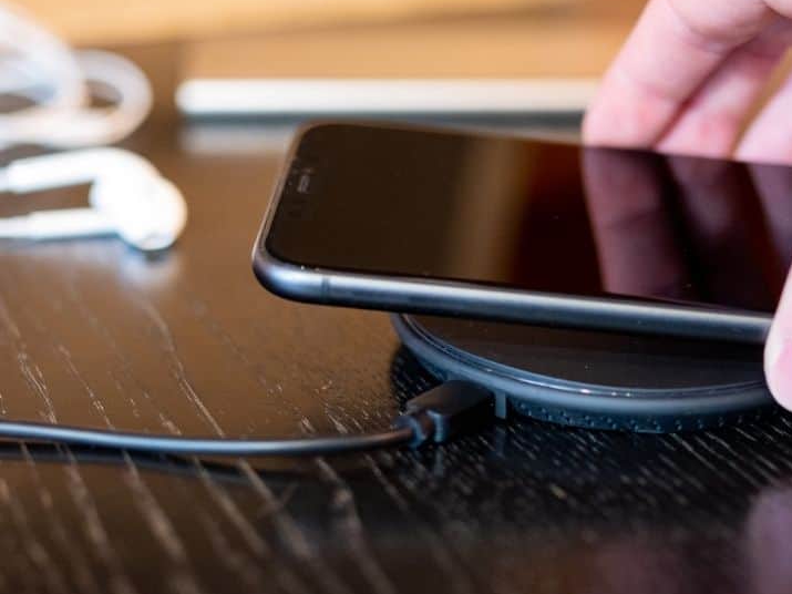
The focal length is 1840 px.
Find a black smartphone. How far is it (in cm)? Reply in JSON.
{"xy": [586, 239], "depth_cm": 37.2}
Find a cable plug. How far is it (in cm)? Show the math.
Location: (446, 412)
Opposite edges: (394, 429), (494, 398)
Size in the image = √((494 - 394)² + (429 - 398)²) = 105 px
Actual size ≈ 1.9 cm
Depth = focal length × actual size / size in the image = 1840 × 1.9 / 105 = 33.3 cm
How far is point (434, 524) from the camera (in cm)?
32.2
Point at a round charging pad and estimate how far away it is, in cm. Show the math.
Location: (595, 375)
Opposite edges: (402, 341), (771, 398)
Size in the image = √((771 - 402)² + (398 - 341)²) = 373 px
Actual size ≈ 7.1 cm
Depth = focal length × actual size / size in the image = 1840 × 7.1 / 373 = 35.0 cm
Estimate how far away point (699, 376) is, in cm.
34.8
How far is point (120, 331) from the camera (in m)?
0.38
